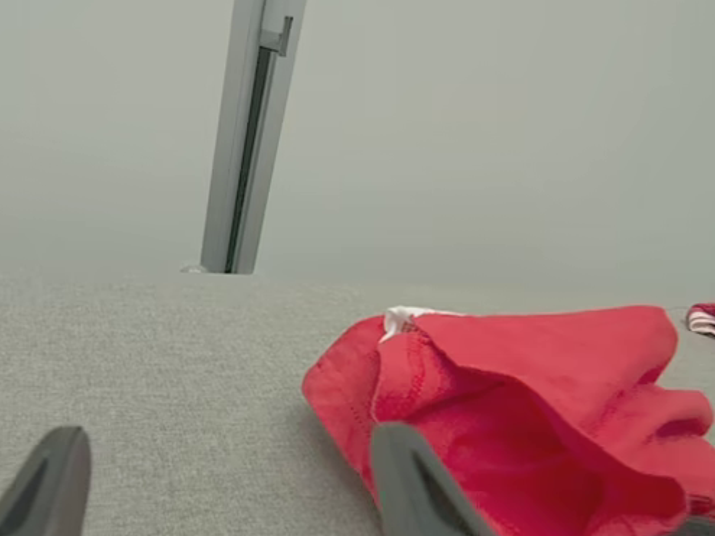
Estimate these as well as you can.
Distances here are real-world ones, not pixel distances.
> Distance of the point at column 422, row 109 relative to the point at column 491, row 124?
roughly 86 mm
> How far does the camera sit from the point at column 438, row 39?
roughly 786 mm
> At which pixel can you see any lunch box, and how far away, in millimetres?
lunch box not found
